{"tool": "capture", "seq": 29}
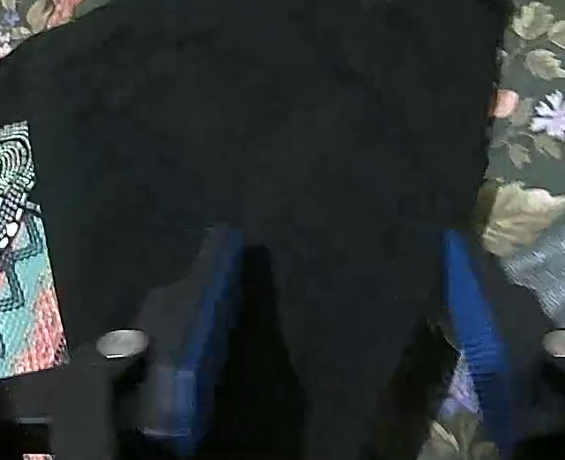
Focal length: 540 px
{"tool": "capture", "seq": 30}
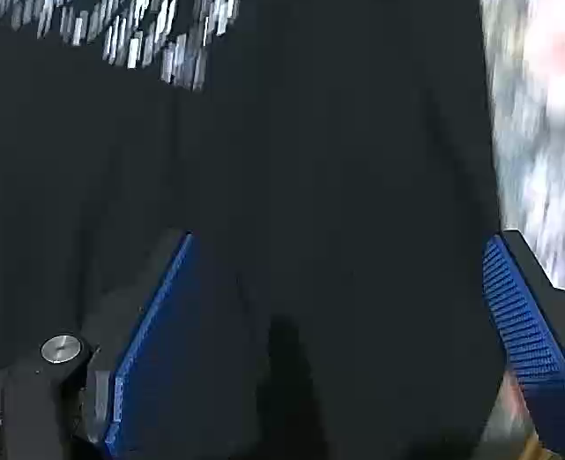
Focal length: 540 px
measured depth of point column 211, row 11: 19.8 cm
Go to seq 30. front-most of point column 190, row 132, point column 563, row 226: point column 563, row 226
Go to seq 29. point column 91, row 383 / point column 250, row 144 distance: 9.5 cm
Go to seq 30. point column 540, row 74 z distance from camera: 16.7 cm
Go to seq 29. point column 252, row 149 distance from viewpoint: 15.4 cm
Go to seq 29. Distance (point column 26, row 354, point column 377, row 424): 10.8 cm
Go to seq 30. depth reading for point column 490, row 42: 17.5 cm
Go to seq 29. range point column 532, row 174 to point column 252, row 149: 7.8 cm
